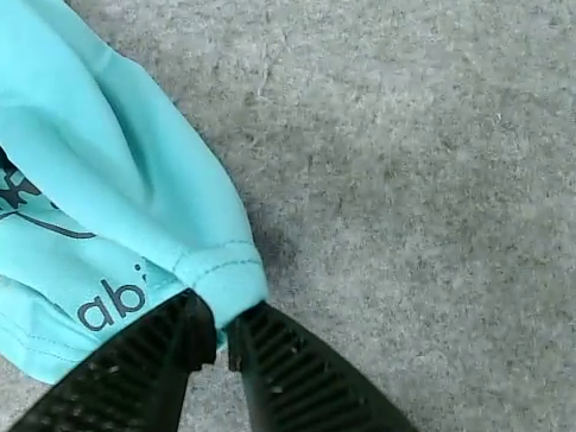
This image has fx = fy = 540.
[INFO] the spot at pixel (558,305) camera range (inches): 11.2
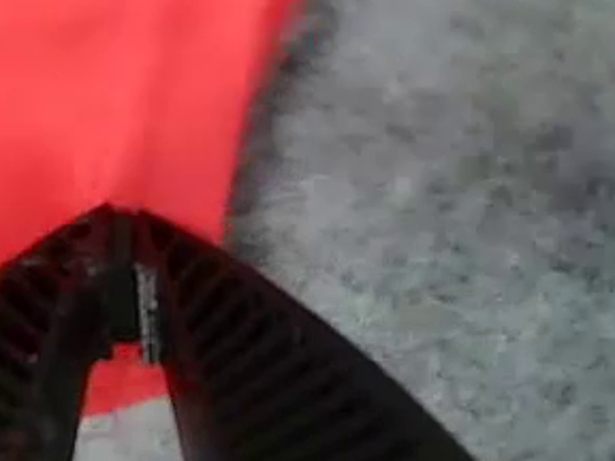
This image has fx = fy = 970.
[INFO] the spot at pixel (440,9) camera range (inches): 5.1
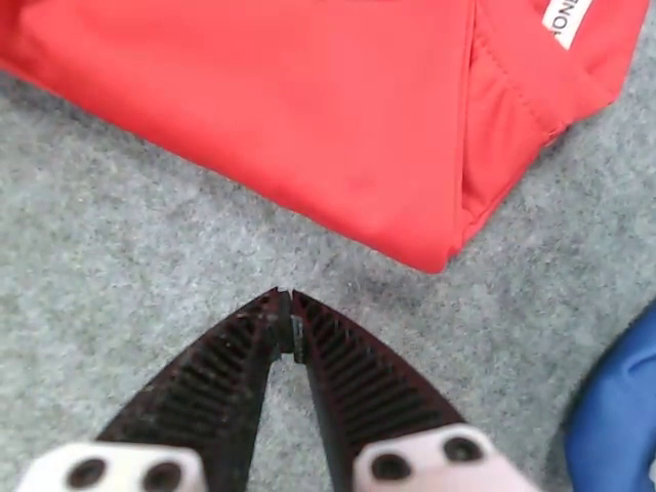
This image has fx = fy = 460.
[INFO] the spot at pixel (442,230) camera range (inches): 4.5
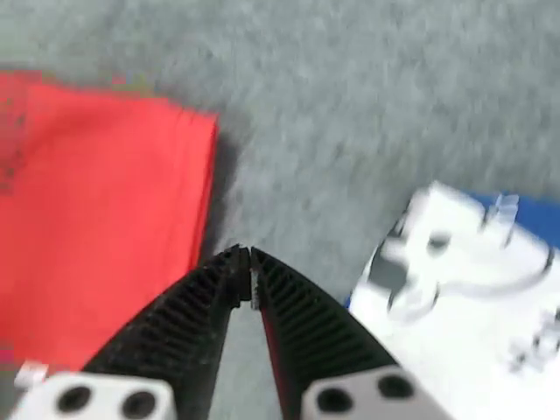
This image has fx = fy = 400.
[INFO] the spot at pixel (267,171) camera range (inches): 8.6
